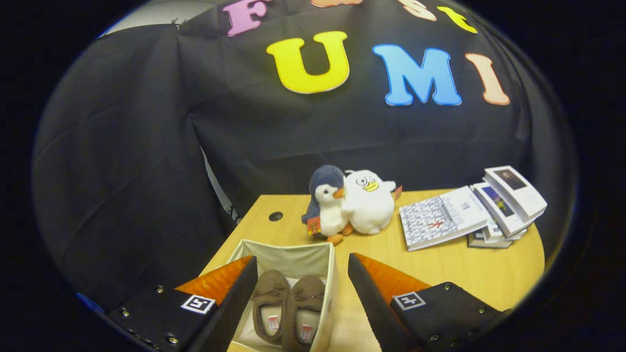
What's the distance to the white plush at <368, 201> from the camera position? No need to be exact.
44 centimeters.
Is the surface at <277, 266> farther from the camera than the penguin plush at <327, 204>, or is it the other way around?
The penguin plush at <327, 204>.
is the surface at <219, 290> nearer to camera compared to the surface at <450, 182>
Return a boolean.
True
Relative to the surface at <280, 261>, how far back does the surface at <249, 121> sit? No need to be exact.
33 centimeters.
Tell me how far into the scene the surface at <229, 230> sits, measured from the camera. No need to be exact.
88 centimeters.
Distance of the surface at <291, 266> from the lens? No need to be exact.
32 centimeters.
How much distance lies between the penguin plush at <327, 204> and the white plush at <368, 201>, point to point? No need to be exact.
10 centimeters.
